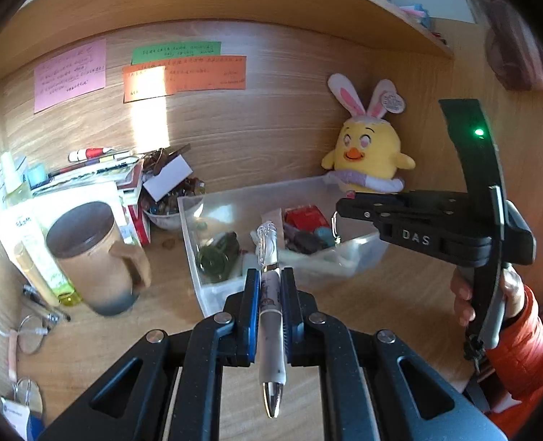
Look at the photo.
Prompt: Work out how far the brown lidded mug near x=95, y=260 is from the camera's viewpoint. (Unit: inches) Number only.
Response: 6.2

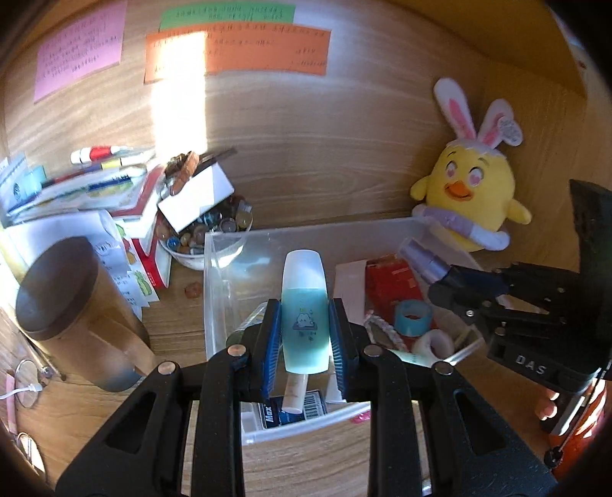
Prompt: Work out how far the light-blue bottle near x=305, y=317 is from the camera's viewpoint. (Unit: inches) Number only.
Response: 4.5

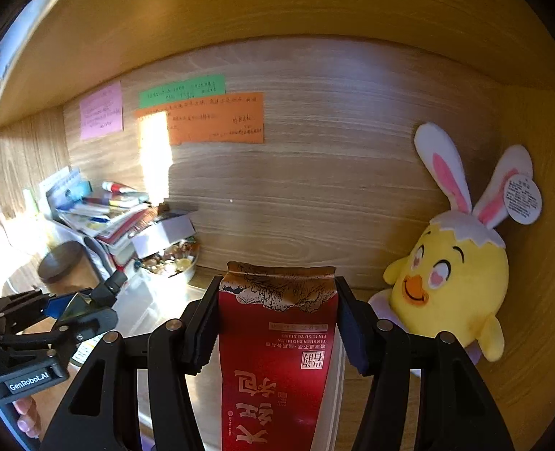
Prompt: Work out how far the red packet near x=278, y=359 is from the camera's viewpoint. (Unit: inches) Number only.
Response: 3.5

